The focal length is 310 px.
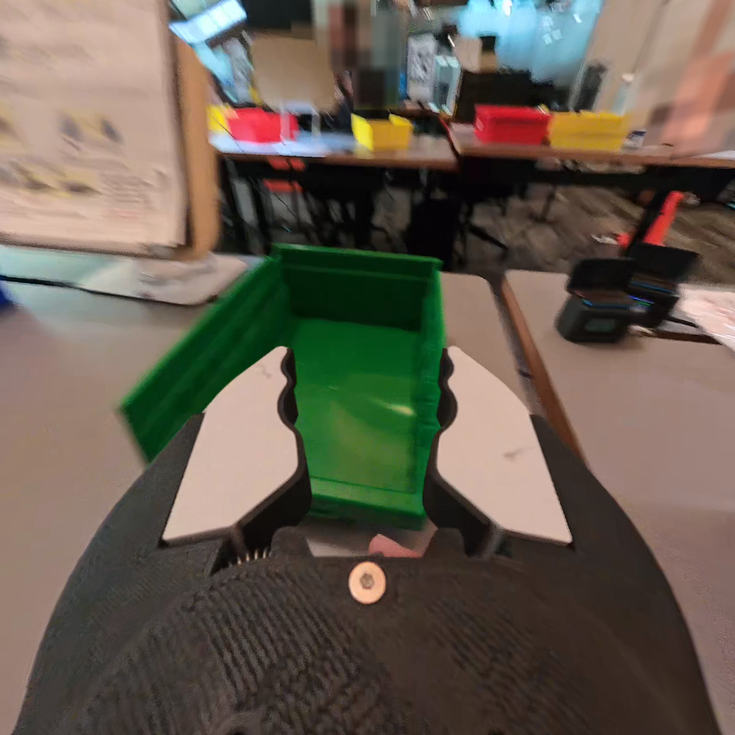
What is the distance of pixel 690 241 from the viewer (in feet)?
8.98

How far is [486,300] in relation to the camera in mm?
508

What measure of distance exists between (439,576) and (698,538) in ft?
1.02

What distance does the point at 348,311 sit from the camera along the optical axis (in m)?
0.44

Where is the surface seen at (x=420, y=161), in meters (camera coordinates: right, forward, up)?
(0.236, 1.363, 0.911)

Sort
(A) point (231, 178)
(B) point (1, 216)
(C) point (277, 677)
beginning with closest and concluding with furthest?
(C) point (277, 677) < (B) point (1, 216) < (A) point (231, 178)

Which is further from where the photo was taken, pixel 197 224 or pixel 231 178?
pixel 231 178

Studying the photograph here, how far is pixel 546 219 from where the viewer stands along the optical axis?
3104 mm

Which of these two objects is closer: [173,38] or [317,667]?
[317,667]

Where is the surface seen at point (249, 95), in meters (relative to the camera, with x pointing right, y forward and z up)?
(-0.819, 2.132, 1.880)

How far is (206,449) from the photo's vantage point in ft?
0.26

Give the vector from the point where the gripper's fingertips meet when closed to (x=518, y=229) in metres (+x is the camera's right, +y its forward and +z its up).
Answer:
(1.399, 2.712, 1.274)

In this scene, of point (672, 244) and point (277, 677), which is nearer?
point (277, 677)

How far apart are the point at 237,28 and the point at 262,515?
184.5 cm

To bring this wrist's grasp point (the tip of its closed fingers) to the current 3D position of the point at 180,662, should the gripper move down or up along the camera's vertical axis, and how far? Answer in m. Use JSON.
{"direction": "down", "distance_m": 0.048}

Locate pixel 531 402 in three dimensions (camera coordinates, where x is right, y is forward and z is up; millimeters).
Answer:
(196, 369, -42)

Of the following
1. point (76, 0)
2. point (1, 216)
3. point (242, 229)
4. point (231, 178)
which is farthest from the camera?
point (242, 229)

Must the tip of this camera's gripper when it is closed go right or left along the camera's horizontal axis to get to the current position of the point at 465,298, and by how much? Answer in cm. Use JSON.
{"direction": "right", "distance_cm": 16.3}

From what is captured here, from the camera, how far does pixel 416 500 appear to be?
0.691 ft

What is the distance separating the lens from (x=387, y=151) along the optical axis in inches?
58.35

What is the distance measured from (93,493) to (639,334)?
64.2 cm

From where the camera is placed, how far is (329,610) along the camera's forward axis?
1.84 inches

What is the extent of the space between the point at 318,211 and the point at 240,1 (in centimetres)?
87.0

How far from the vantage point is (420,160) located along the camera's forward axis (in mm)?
1363

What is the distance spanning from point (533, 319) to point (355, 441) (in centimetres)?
31.9

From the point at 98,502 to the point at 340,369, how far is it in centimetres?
25.0

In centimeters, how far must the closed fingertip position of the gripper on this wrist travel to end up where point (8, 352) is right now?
51.5
